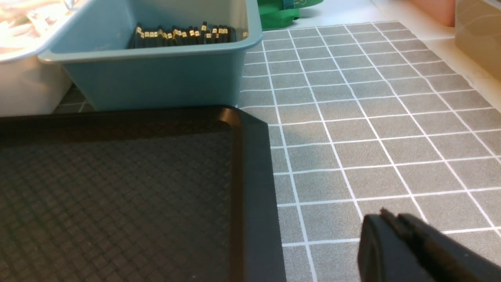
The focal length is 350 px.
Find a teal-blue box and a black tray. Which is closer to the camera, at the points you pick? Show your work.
Teal-blue box: at (156, 78), depth ≈ 38.0 cm
Black tray: at (254, 188), depth ≈ 28.3 cm
Compare the depths: 28.3 < 38.0
Closer to the camera: black tray
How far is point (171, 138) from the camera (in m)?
0.387
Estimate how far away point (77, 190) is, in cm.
33.2
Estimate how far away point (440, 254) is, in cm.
8.4
